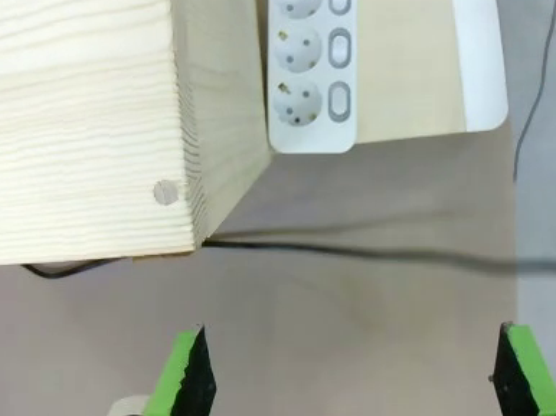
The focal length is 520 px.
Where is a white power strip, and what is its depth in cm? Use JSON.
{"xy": [313, 110], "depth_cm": 39.5}
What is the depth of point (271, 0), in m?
0.383
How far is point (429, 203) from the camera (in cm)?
50.6
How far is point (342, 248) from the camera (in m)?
0.509
